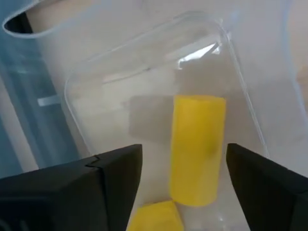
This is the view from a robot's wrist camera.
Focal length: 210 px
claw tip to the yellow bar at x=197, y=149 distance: 1 cm
